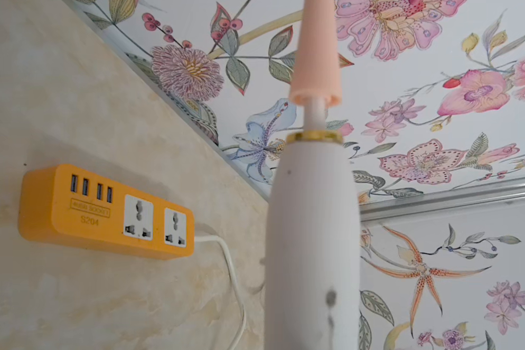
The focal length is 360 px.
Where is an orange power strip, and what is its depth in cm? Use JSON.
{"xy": [79, 208], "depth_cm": 26.0}
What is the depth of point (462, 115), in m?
0.538
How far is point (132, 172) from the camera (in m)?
0.357
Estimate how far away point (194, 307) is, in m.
0.423
